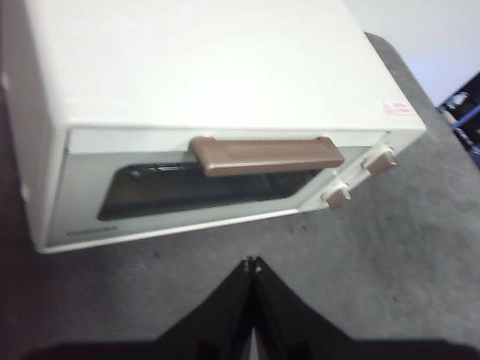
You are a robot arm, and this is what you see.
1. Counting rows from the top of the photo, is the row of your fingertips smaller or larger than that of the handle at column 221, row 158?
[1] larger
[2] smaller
1
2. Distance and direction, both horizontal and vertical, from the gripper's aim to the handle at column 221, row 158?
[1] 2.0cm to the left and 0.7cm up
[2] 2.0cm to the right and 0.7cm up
1
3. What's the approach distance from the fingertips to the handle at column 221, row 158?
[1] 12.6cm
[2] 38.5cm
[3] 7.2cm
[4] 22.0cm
1
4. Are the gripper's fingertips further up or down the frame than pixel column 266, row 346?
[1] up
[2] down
1
